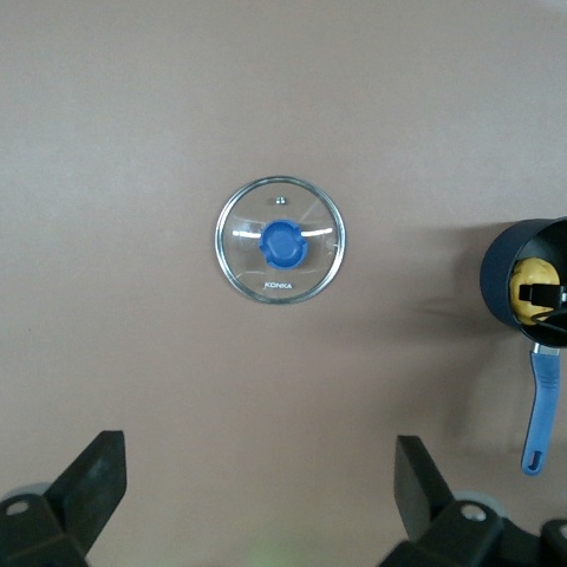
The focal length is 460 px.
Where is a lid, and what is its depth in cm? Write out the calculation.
Pixel: (279, 233)
Endpoints: (216, 239), (344, 239)
Apparent size = 344 - 216 = 128 px
Actual size ≈ 17.1 cm
Depth = focal length · actual size / apparent size = 460 · 17.1 / 128 = 61.5 cm
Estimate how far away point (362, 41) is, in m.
0.588
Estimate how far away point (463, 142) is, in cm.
61.9
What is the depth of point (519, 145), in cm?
62.6
